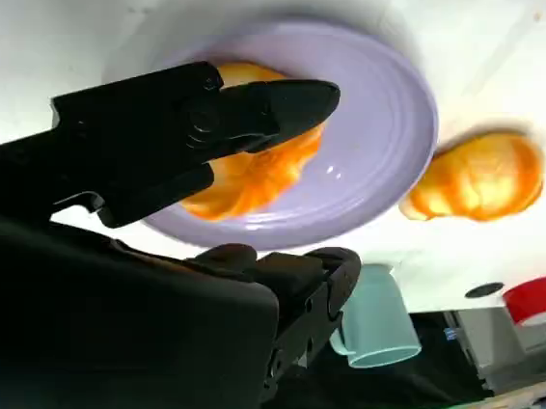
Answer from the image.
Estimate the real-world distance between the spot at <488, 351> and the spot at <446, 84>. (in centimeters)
Around 209.5 cm, point to point.
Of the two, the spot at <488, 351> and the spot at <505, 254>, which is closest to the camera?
The spot at <505, 254> is nearer.
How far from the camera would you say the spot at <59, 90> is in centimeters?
It's roughly 19.4 cm from the lens.
